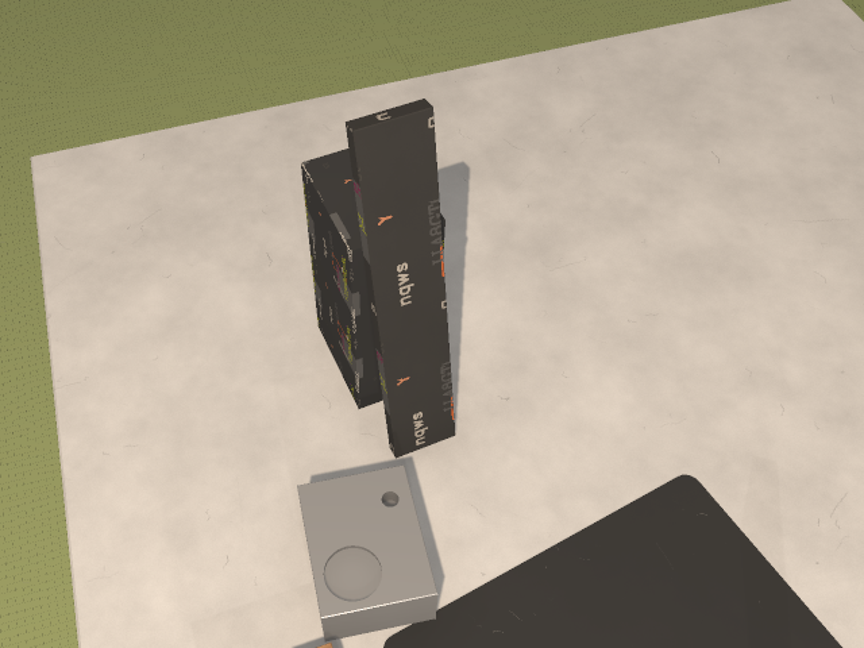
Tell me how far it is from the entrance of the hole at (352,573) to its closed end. Around 0.003 m.
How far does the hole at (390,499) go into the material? Around 0.012 m.
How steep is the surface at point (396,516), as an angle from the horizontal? Around 0 deg.
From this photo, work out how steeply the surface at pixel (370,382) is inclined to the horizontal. Around 90 deg.
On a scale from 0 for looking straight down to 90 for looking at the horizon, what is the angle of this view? Around 37 deg.
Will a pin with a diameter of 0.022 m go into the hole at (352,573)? Yes.
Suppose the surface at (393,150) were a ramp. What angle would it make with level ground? Around 78 deg.
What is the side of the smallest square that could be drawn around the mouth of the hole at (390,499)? Around 0.011 m.
